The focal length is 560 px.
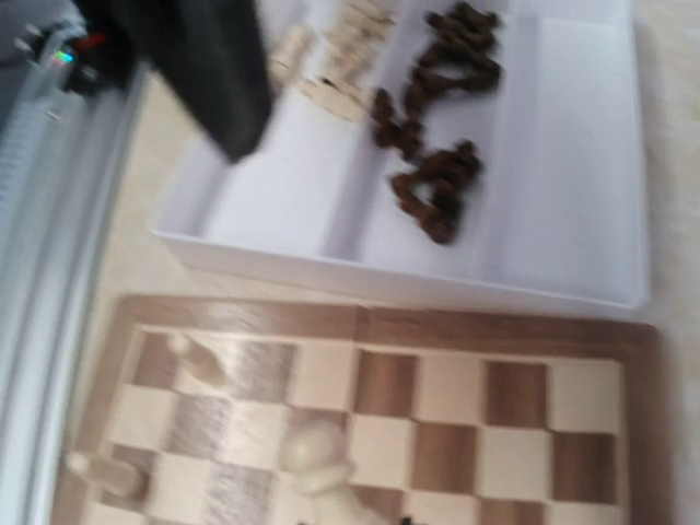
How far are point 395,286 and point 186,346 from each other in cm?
10.6

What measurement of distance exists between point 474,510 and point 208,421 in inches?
5.05

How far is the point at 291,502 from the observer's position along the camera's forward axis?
0.232 m

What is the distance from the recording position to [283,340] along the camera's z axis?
27.3cm

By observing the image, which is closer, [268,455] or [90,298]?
[268,455]

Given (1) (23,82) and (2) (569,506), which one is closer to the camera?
(2) (569,506)

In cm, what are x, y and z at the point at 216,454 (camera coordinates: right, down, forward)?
(-6.0, 8.9, 24.9)

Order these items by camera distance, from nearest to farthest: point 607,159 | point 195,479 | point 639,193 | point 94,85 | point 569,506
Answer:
1. point 569,506
2. point 195,479
3. point 639,193
4. point 607,159
5. point 94,85

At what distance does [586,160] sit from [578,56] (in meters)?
0.101

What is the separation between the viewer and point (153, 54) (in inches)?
4.02

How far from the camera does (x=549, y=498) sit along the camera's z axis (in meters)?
0.215

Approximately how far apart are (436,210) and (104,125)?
28.2 cm

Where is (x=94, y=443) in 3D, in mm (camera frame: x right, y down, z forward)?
(-127, 91, 261)

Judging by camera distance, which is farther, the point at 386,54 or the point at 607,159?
the point at 386,54

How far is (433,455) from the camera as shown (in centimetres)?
23.2

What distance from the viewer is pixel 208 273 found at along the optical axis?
333mm

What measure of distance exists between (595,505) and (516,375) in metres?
0.066

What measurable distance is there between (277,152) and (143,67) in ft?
0.591

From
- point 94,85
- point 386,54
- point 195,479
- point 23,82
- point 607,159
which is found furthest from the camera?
point 23,82

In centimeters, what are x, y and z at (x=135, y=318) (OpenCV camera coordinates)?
(-11.5, 3.1, 29.5)

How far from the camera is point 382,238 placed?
32.2 centimetres

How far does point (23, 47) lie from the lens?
50.9 cm

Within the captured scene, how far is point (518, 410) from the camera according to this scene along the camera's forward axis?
0.236 metres
